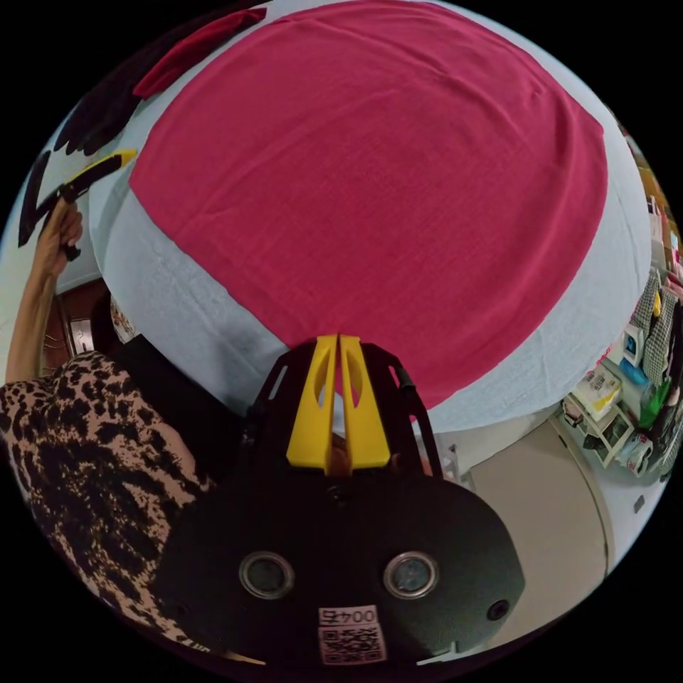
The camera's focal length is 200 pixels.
How far does the point at (383, 268) lie from the point of view of this shot?
1) 0.373 m
2) 0.180 m
3) 0.087 m
4) 0.042 m
=> 2)
Depth comparison between the point at (445, 311) and the point at (313, 332): which is farther?
1) the point at (445, 311)
2) the point at (313, 332)
=> 2)
Work out how far the point at (258, 359) is from the point at (313, 332).
1) 0.093 m
2) 0.057 m
=> 1)
For this image, determine the depth of the point at (258, 359).
1) 0.550 m
2) 0.257 m
=> 2)
The point at (235, 360): less than 0.1 m from camera?
1) Yes
2) No
=> 2)
Find the distance between the point at (383, 299) and the camera.
1) 0.046 m
2) 0.094 m
3) 0.194 m
4) 0.401 m
=> 3)
Camera-to-point at (398, 333) range?
1) 0.208 m
2) 0.350 m
3) 0.590 m
4) 0.993 m
=> 1)
